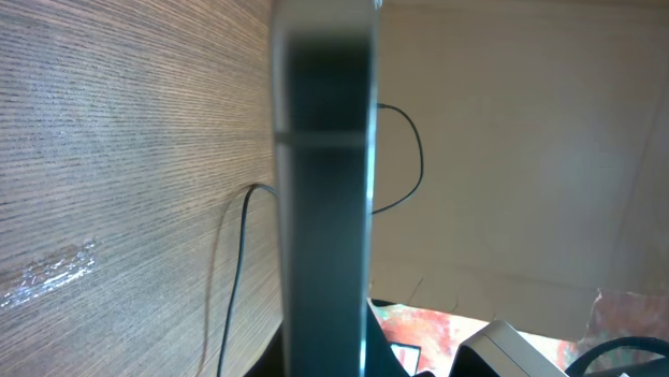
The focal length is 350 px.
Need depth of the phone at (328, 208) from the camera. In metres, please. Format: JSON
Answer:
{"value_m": 0.052}
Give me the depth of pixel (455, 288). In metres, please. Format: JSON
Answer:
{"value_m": 0.868}
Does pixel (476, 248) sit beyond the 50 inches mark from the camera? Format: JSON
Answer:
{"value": false}
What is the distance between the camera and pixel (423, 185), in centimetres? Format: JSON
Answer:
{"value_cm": 83.6}
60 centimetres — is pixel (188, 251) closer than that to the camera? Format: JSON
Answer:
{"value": true}
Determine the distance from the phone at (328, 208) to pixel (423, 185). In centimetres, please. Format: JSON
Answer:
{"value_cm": 81.4}
